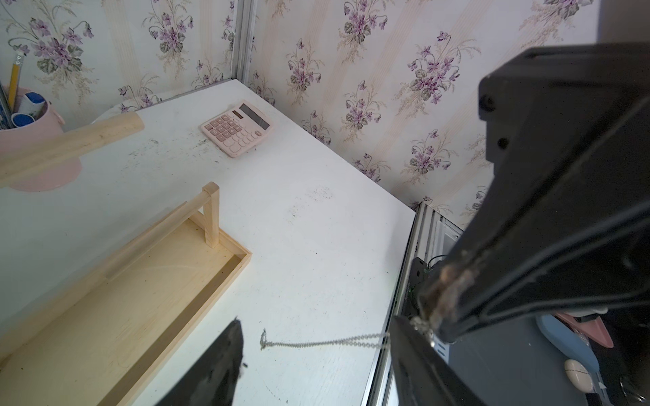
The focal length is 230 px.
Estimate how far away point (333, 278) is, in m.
0.470
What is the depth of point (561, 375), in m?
0.544
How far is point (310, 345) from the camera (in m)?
0.385
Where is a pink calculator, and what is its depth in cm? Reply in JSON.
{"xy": [240, 127], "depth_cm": 58.9}
